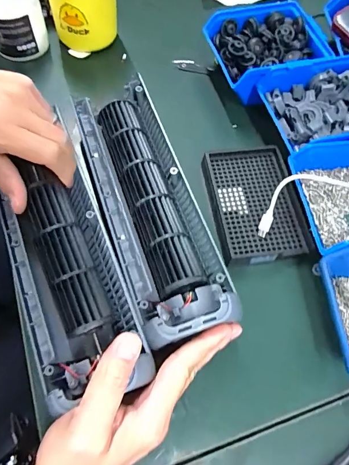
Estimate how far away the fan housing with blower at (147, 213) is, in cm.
34.5
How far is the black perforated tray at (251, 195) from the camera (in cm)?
39.0
